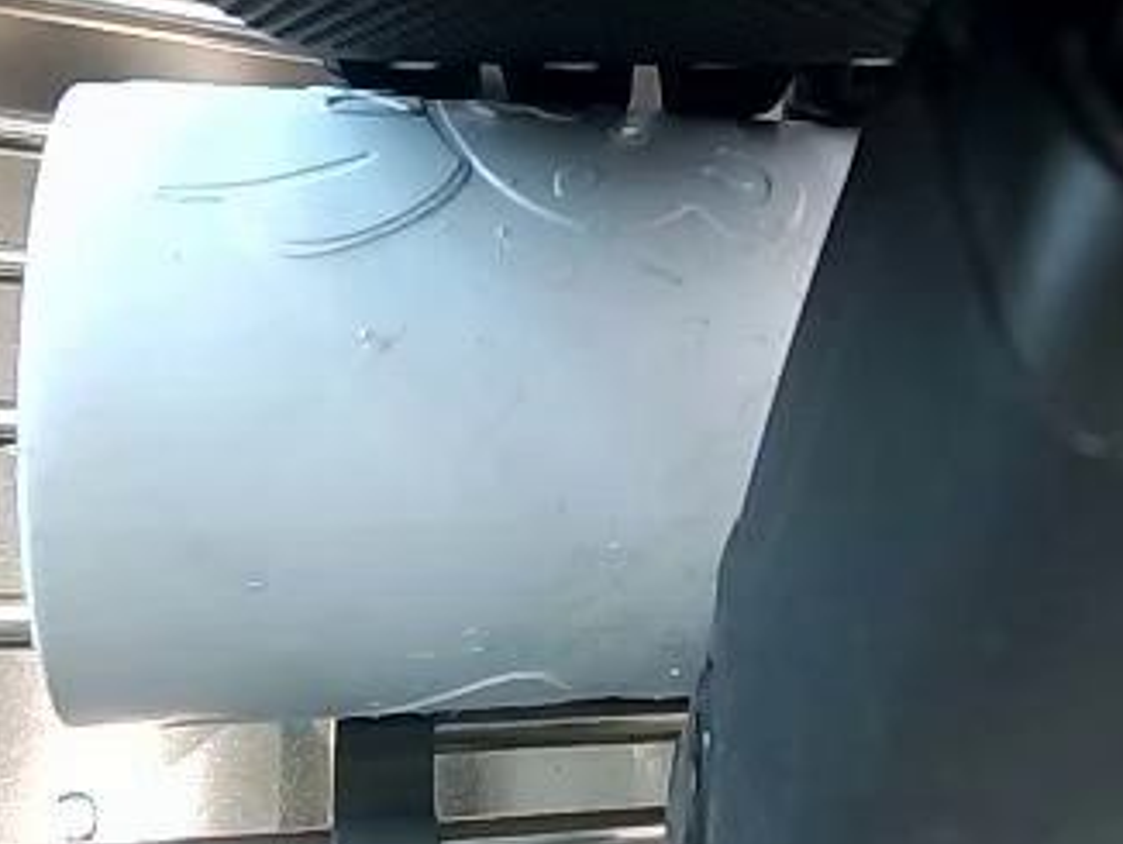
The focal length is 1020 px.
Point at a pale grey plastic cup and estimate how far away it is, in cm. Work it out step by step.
Position in the image: (397, 394)
Endpoints: (426, 708), (438, 105)
Span in pixels = sqrt((438 - 426)^2 + (708 - 105)^2) = 603 px
True span ≈ 5.5 cm
Distance = focal length * true span / span in pixels = 1020 * 5.5 / 603 = 9.3 cm
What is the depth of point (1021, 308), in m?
0.041
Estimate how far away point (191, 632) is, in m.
0.084
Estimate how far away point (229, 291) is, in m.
0.083
